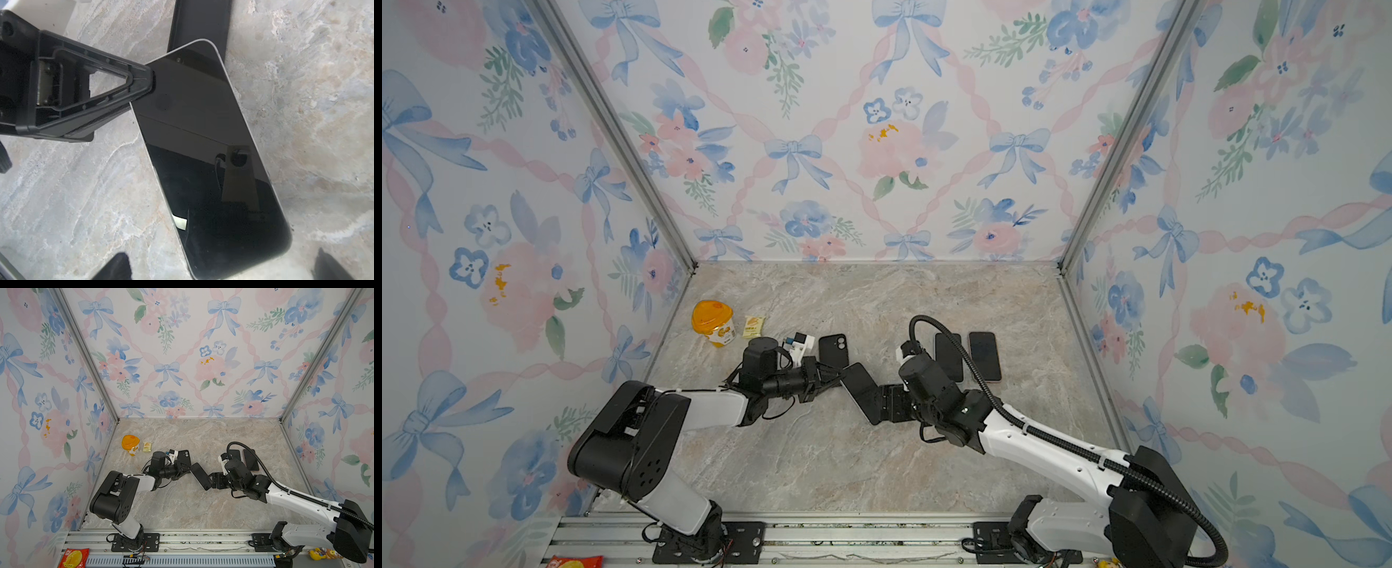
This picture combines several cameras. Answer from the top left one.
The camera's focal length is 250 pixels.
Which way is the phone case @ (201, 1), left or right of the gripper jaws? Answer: The phone case @ (201, 1)? left.
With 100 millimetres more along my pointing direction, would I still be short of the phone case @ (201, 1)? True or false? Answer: true
